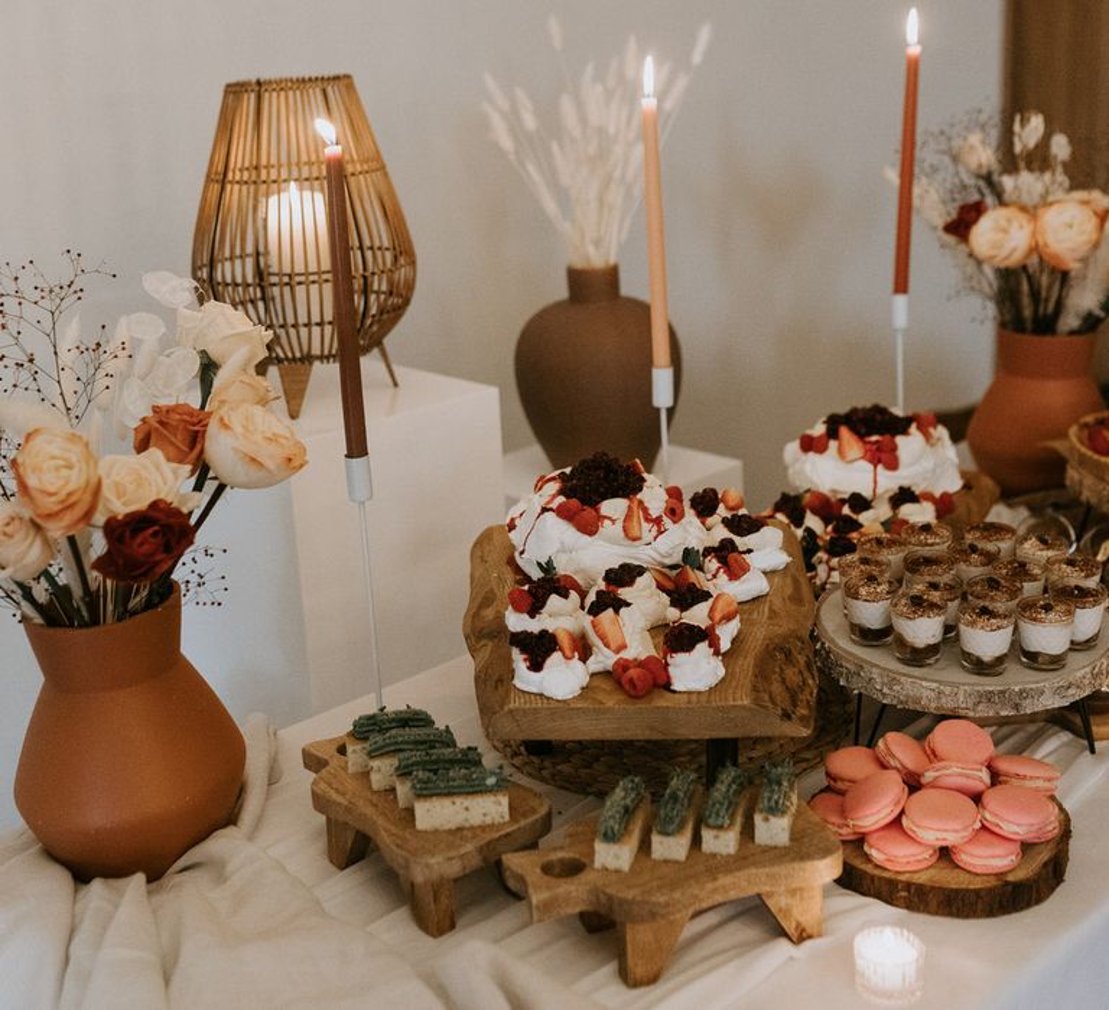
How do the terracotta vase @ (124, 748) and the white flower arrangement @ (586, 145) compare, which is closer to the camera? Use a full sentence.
The terracotta vase @ (124, 748) and the white flower arrangement @ (586, 145) differ in depth, and the closer of them is the terracotta vase.
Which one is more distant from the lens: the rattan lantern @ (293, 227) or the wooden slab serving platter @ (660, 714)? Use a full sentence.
Checking the rattan lantern @ (293, 227) against the wooden slab serving platter @ (660, 714), the farther from the camera turns out to be the rattan lantern.
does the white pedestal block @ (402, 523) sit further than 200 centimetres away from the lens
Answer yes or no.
Yes
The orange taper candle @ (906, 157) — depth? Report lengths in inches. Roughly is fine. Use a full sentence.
In camera coordinates, the orange taper candle @ (906, 157) has a depth of 91 inches.
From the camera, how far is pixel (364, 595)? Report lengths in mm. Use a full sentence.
Pixel (364, 595) is at a depth of 2399 millimetres.
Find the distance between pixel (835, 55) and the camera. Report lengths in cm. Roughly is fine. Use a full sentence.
The camera sees pixel (835, 55) at a depth of 332 centimetres.
